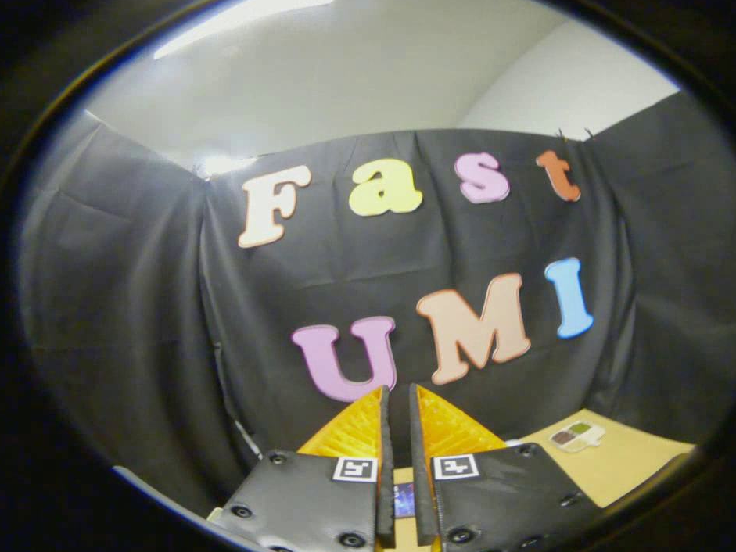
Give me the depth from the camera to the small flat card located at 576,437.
The camera sees the small flat card located at 576,437 at a depth of 41 centimeters.

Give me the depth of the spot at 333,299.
The camera sees the spot at 333,299 at a depth of 74 centimeters.

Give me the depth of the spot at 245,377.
The camera sees the spot at 245,377 at a depth of 73 centimeters.

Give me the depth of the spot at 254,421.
The camera sees the spot at 254,421 at a depth of 69 centimeters.

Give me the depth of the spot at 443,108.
The camera sees the spot at 443,108 at a depth of 168 centimeters.

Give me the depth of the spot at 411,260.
The camera sees the spot at 411,260 at a depth of 74 centimeters.

